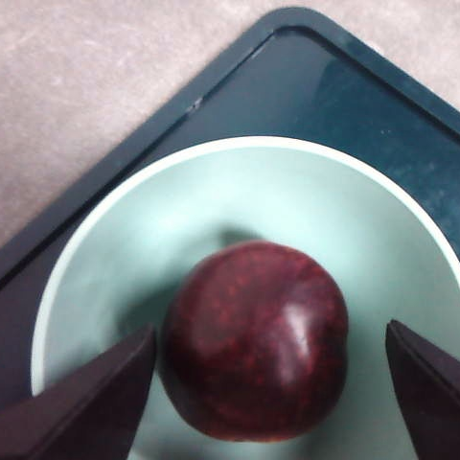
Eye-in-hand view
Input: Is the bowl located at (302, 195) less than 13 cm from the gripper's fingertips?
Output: Yes.
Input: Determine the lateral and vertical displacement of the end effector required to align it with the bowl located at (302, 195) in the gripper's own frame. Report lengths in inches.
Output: 0.4 in right, 1.1 in up.
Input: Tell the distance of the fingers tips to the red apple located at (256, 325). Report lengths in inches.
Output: Roughly 0.4 in.
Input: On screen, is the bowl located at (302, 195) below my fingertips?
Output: No.
